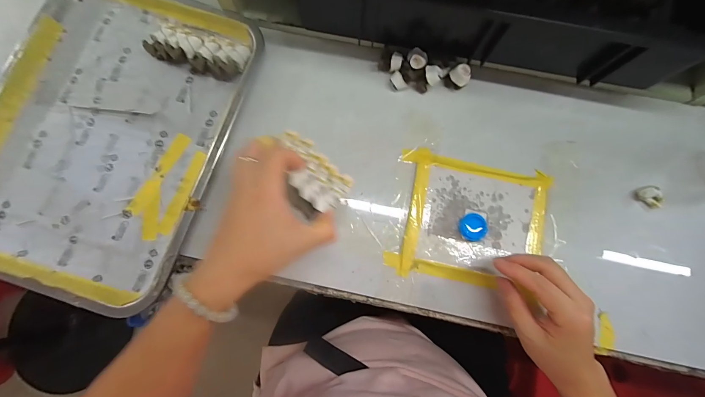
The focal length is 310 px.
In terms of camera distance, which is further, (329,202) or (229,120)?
(229,120)

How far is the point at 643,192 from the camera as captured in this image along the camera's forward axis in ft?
1.126

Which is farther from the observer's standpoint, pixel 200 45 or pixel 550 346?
pixel 200 45

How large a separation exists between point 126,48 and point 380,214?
36.3 cm

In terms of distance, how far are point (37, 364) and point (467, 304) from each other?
150.5 cm

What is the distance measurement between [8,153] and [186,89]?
0.204 meters

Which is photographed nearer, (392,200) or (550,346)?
(550,346)

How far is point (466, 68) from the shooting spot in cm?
34.9

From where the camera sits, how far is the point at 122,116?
1.155 feet

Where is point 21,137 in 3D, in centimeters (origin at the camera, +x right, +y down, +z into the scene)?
(-37.2, -6.8, 34.4)

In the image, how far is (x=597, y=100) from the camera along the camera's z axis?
14.83 inches

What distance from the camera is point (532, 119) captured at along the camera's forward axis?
0.370 meters

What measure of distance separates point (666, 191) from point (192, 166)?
21.20 inches

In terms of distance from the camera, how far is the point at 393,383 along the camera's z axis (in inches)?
12.75

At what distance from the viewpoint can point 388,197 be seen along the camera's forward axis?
349 millimetres

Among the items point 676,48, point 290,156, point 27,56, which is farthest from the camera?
point 27,56

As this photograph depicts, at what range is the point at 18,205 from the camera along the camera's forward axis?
0.334 metres

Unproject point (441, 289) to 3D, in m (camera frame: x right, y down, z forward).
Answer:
(0.095, 0.097, 0.327)

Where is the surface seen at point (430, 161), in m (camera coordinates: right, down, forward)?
(0.090, -0.043, 0.352)

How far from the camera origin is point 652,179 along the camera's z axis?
36.0cm

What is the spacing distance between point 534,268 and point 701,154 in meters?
0.281

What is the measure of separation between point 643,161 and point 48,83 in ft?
2.335

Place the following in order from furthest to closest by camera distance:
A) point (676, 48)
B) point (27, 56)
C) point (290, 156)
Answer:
point (27, 56)
point (676, 48)
point (290, 156)
